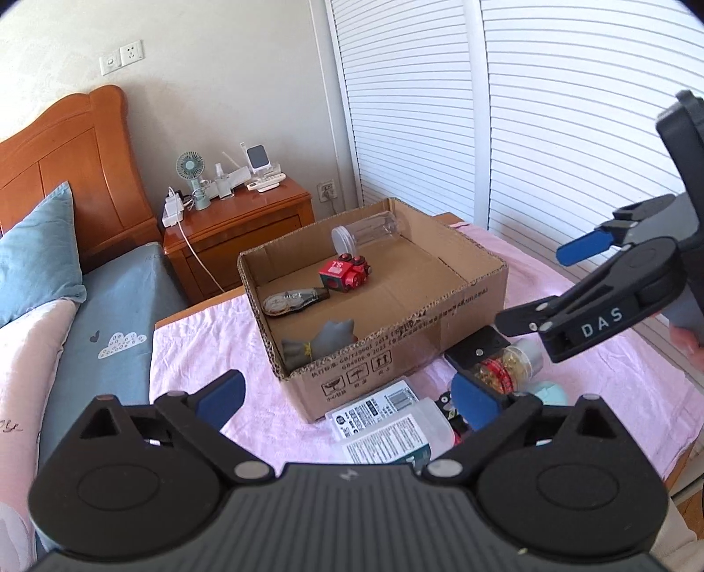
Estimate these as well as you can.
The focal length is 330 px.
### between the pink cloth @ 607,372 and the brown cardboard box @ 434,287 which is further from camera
the brown cardboard box

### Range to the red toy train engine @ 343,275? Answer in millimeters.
around 406 mm

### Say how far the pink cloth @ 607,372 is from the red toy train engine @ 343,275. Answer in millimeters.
around 336 mm

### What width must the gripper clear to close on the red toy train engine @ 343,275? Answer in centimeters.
around 6.3 cm

